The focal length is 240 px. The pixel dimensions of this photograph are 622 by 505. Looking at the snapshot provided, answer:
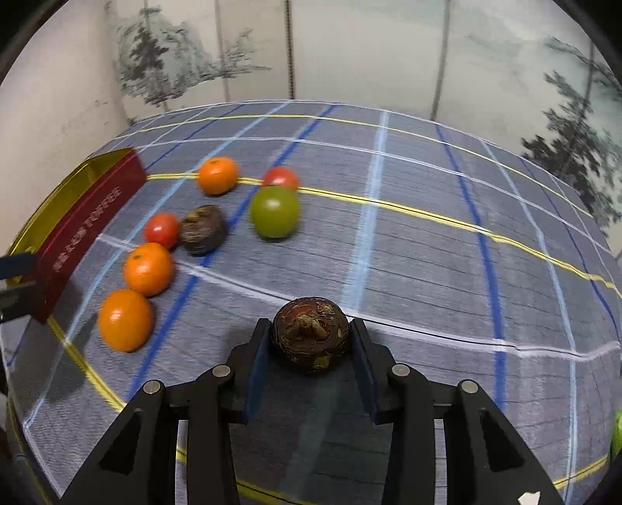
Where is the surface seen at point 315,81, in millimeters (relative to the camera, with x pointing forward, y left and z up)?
(633, -22, 618)

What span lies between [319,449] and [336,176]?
0.714 ft

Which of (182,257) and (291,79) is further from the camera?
(291,79)

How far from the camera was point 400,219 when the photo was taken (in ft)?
0.59

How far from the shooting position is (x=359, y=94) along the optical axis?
631 millimetres

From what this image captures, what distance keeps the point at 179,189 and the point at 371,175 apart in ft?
0.66

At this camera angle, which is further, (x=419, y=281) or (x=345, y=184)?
(x=345, y=184)

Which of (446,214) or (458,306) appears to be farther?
(446,214)

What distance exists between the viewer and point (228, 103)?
0.46 m

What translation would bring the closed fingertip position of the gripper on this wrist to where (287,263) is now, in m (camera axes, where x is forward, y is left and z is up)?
(0.027, 0.015, 0.037)

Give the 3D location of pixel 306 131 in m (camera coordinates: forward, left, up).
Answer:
(0.301, 0.003, 0.189)

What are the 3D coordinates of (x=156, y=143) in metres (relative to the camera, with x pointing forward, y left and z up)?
(0.338, 0.285, 0.226)

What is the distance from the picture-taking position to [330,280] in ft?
0.48

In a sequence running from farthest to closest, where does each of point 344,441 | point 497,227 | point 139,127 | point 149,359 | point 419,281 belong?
1. point 139,127
2. point 497,227
3. point 419,281
4. point 149,359
5. point 344,441

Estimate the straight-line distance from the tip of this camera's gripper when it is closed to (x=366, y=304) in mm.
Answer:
35

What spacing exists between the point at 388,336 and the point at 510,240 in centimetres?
16.7

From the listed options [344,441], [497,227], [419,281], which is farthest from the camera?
[497,227]

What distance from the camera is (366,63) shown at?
53.2 centimetres

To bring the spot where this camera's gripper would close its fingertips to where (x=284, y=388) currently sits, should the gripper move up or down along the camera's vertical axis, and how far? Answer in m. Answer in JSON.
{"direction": "down", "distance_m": 0.025}

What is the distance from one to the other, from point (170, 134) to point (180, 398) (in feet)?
1.55

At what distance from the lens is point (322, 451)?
0.09 metres

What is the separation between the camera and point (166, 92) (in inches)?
37.10

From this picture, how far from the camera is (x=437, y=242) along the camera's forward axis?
0.17 metres

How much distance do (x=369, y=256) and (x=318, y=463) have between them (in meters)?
0.13

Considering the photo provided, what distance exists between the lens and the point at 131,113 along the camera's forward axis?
3.581ft

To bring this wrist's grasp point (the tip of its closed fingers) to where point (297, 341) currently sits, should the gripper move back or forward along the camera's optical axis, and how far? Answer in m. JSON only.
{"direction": "back", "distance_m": 0.028}

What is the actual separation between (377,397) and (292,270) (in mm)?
100
